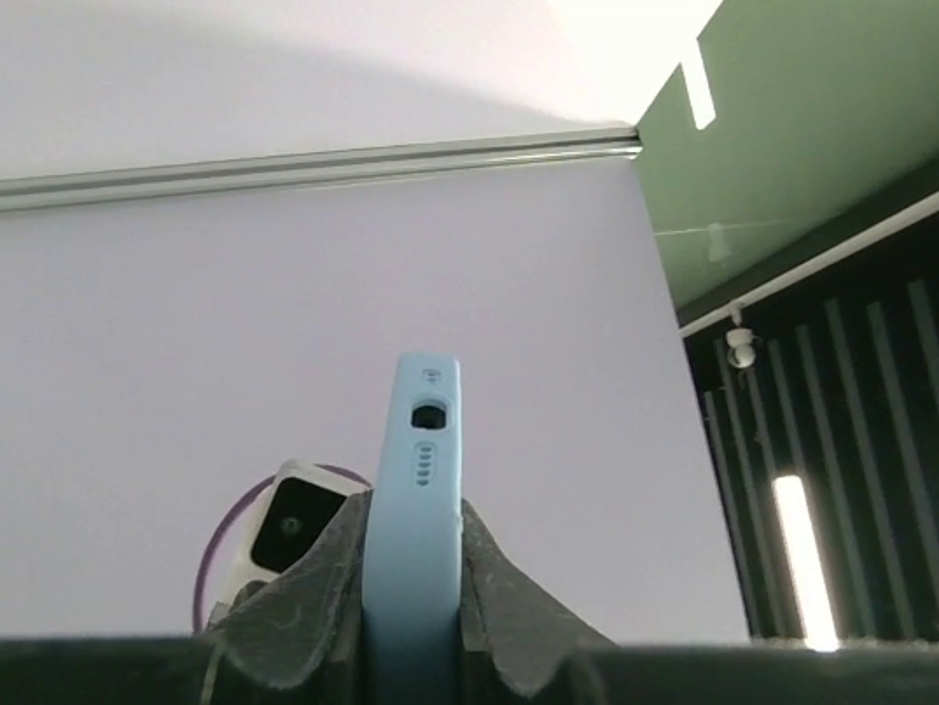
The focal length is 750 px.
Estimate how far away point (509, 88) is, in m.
0.844
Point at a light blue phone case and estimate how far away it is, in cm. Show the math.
Location: (413, 530)
Opposite edges: (362, 590), (460, 590)
Size in pixels = 460 - 362 = 98 px
Real size ≈ 1.2 cm
Depth = focal length · real size / size in pixels = 750 · 1.2 / 98 = 9.2 cm
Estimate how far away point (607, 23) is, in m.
0.762
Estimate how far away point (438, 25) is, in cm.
71.2
